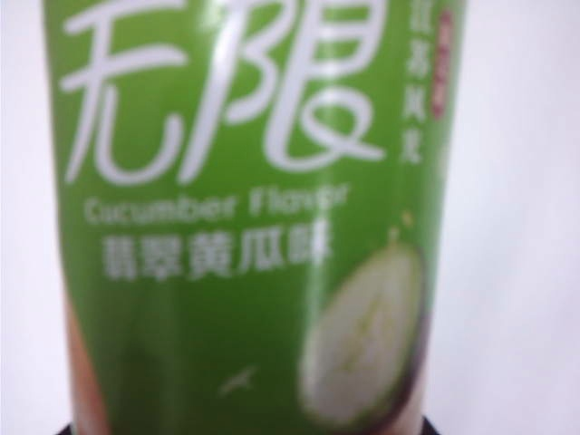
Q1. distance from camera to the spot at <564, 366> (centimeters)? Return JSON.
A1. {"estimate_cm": 16.1}

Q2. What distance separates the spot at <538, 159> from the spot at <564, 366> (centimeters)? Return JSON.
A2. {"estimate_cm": 8.2}

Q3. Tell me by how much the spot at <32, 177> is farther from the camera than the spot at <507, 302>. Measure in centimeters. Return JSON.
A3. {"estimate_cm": 3.3}

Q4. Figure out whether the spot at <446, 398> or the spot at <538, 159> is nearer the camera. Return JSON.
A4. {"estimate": "spot at <538, 159>"}

